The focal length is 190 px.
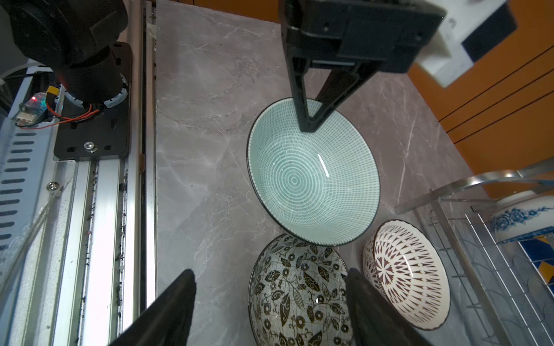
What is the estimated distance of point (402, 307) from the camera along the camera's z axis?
0.25 metres

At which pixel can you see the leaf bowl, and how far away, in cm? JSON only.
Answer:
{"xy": [299, 296], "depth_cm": 23.5}

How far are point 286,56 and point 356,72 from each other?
4.8cm

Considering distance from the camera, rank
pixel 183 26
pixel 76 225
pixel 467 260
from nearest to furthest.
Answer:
pixel 76 225
pixel 467 260
pixel 183 26

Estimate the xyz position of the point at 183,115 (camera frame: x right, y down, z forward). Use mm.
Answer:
(-138, -79, 307)

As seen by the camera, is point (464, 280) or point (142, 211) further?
point (464, 280)

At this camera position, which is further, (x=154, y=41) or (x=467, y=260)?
(x=154, y=41)

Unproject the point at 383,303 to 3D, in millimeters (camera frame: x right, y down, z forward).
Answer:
(42, 46, 72)

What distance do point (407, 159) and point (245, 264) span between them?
41.4 cm

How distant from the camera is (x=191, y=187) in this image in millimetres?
261

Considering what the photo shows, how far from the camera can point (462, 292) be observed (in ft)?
1.07

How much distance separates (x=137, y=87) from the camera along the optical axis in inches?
11.97

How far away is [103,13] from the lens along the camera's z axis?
186 mm

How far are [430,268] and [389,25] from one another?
0.31m

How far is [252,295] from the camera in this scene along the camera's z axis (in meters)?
0.19

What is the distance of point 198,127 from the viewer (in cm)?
30.6

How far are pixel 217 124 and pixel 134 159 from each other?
12.6cm

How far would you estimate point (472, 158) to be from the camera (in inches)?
20.42
